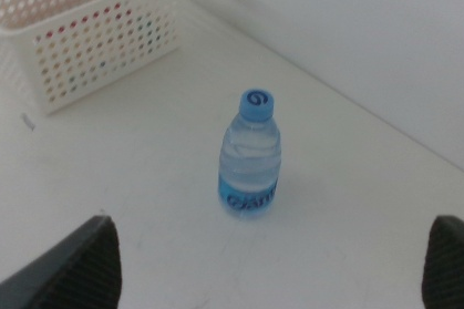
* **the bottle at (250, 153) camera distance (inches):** 18.6
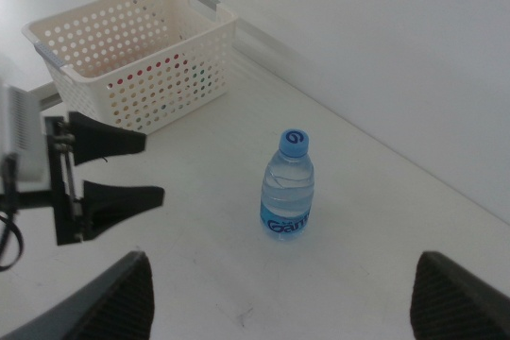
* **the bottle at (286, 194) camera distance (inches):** 19.4
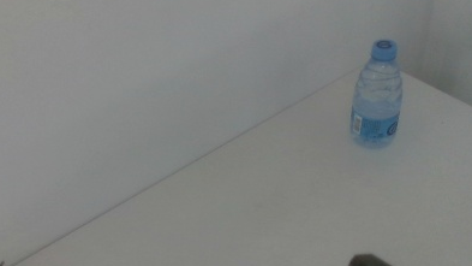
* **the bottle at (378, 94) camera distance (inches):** 29.4
